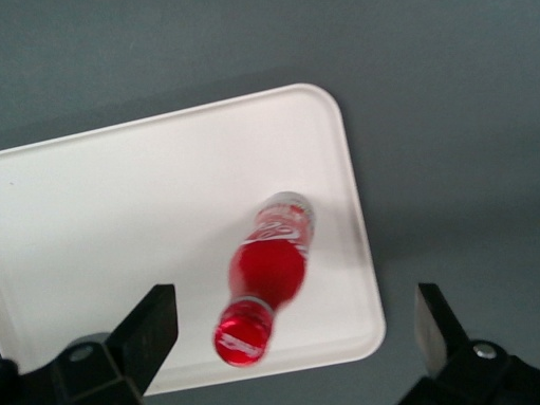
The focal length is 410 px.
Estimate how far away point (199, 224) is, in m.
0.379
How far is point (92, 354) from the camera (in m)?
0.099
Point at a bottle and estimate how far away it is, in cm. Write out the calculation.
Location: (266, 270)
Opposite edges: (231, 261), (295, 296)
Apparent size = sqrt((295 - 231)^2 + (296 - 261)^2) = 73 px
Actual size ≈ 4.6 cm
Distance from the camera = focal length * actual size / apparent size = 410 * 4.6 / 73 = 25.8 cm
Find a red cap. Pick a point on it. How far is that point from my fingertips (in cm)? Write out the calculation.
Where the fingertips would meet: pixel (292, 291), depth ≈ 15.5 cm
Red cap: pixel (243, 330), depth ≈ 20.0 cm
Forward = object depth - fingertip depth = 20.0 - 15.5 = 4.5 cm
Right of the fingertips ≈ -2.7 cm
Down from the fingertips ≈ 3.5 cm
Straight-line distance = sqrt(forward^2 + right^2 + down^2) = sqrt(4.5^2 + (-2.7)^2 + 3.5^2) = 6.3 cm
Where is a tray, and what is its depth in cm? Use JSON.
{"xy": [93, 217], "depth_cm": 38.1}
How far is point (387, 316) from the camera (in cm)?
39.2
